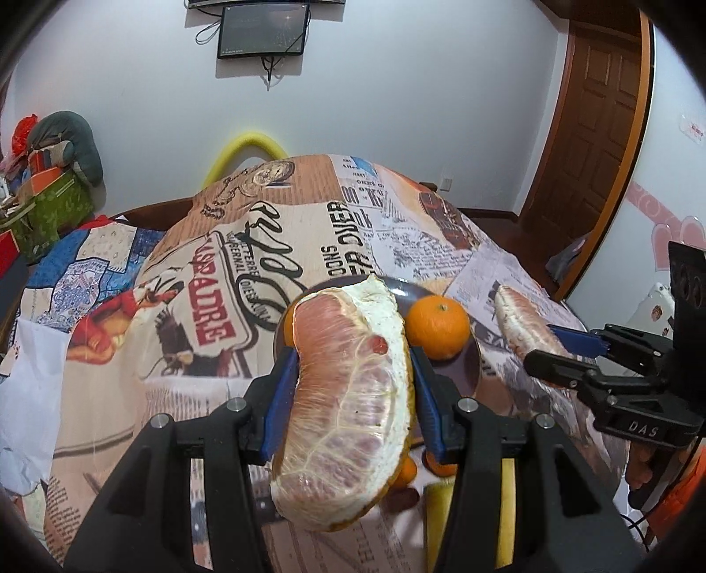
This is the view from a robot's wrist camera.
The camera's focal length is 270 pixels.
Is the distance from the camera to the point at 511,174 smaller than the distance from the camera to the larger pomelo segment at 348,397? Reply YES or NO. NO
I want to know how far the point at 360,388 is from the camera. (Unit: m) 0.092
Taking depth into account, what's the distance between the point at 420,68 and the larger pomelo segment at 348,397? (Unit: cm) 163.1
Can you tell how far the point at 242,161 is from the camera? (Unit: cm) 119.3
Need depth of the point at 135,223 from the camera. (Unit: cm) 64.6
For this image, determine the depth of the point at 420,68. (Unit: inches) 43.6
